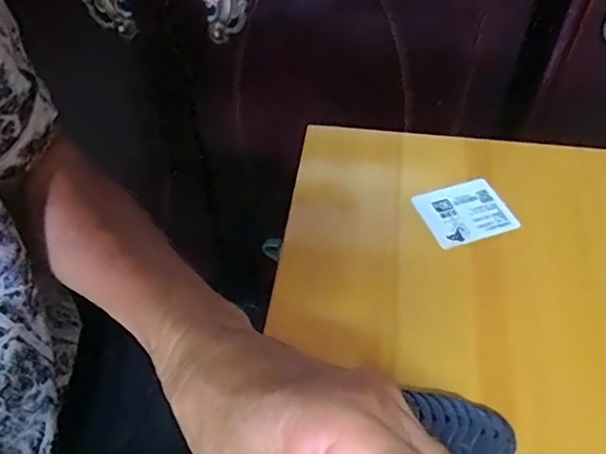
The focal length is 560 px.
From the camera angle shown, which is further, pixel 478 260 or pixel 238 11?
pixel 238 11

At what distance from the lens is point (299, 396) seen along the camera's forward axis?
0.584 feet

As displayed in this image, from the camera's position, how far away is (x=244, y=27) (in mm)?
533

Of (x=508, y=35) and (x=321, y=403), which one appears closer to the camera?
(x=321, y=403)

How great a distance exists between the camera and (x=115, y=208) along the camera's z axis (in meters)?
0.312

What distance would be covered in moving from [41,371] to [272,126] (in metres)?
0.359

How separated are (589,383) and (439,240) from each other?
12.2 centimetres

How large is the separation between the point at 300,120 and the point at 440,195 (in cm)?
23.4

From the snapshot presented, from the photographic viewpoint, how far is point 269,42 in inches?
21.37

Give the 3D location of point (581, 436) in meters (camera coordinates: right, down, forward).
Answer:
(0.140, 0.106, 0.281)

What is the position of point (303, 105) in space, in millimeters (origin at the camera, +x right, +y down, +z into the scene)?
(1, -125, 575)

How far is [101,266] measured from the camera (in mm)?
270

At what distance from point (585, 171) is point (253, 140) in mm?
336

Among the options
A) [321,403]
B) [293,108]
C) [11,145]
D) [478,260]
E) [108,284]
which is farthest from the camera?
[293,108]

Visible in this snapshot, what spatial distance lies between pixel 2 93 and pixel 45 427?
18.8 cm

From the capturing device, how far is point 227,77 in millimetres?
573

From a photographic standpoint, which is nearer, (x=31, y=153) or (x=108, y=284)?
(x=108, y=284)

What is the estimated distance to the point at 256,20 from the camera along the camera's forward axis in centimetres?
53.3

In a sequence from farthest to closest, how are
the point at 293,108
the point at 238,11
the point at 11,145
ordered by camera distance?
1. the point at 293,108
2. the point at 238,11
3. the point at 11,145

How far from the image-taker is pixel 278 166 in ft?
2.032

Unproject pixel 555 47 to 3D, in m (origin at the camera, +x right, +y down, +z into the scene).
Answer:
(0.233, -0.166, 0.514)

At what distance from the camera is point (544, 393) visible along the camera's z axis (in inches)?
11.67

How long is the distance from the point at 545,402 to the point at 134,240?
232 mm
